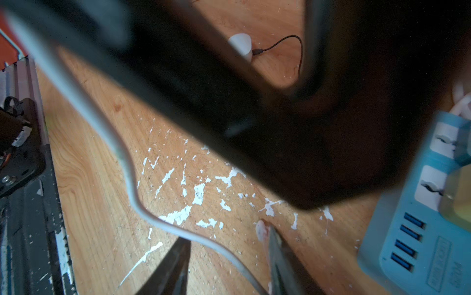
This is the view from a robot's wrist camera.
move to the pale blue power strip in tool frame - 13.0 centimetres right, then 2.9 centimetres down, then 1.1 centimetres forward
